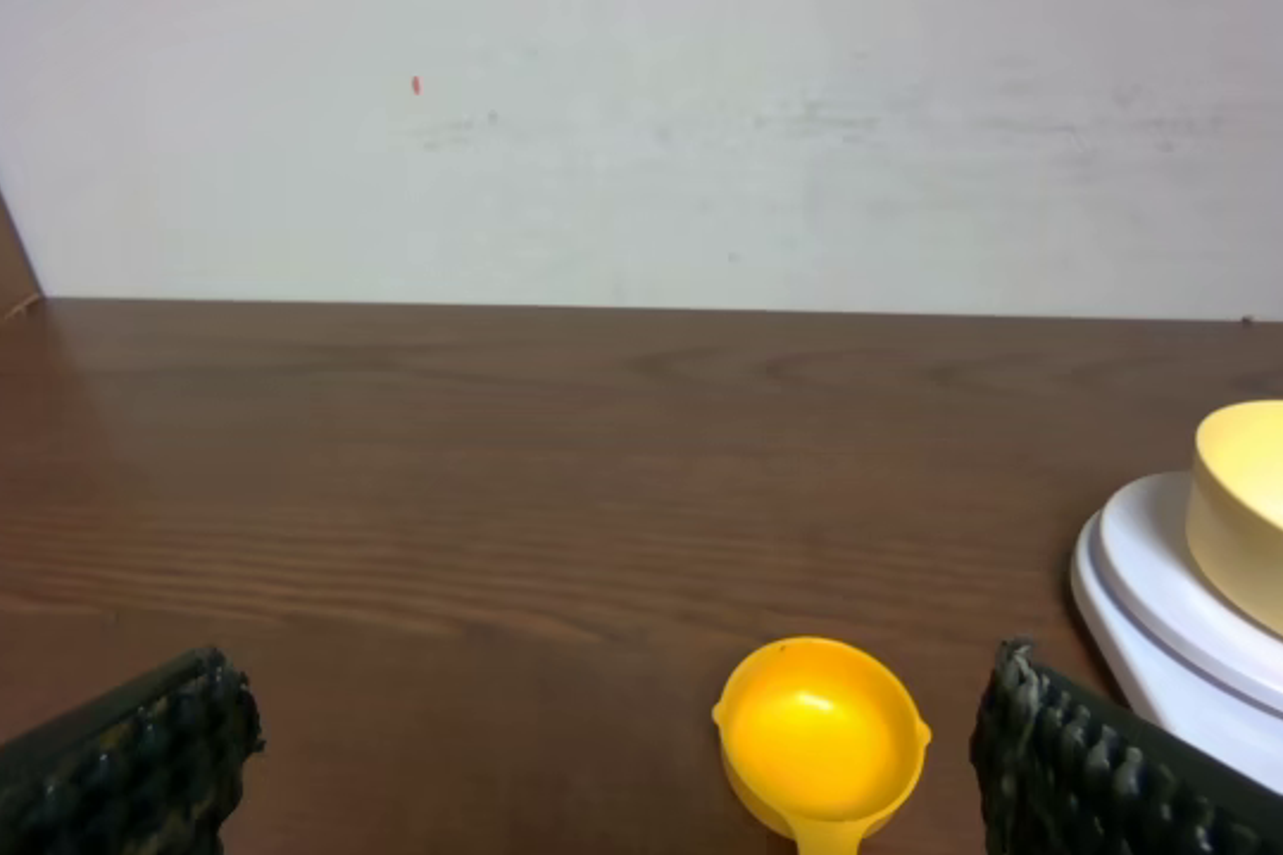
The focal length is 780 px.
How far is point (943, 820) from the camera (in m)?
0.25
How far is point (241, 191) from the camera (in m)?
0.59
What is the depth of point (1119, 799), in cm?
7.3
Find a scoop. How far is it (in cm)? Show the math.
Position in the image: (820, 729)
Opposite edges: (749, 812), (884, 667)
Size in the image = sqrt((884 - 749)**2 + (812 - 667)**2) = 198 px
Physical size ~ 6.6 cm
Distance = focal length * physical size / size in the image = 780 * 6.6 / 198 = 26.0 cm
